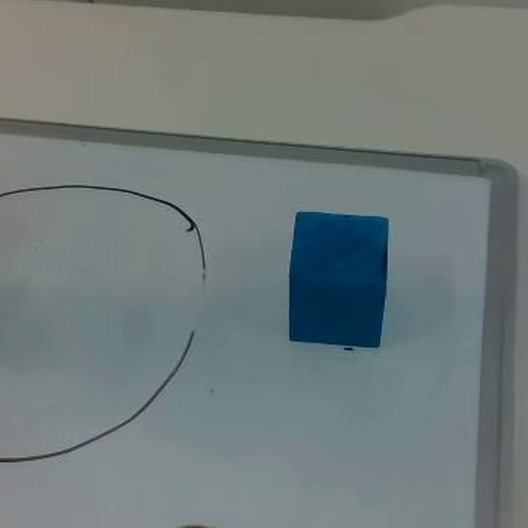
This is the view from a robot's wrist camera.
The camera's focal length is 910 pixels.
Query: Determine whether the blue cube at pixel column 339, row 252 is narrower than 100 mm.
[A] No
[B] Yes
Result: B
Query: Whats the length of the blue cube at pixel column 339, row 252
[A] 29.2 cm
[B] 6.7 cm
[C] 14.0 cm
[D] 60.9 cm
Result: B
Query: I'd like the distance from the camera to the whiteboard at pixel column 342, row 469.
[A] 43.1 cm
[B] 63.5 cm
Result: A
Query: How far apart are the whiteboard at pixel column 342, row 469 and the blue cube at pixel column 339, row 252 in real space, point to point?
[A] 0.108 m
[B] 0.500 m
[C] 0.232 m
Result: A
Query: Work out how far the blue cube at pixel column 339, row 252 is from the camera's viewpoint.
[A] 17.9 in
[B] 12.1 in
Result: A
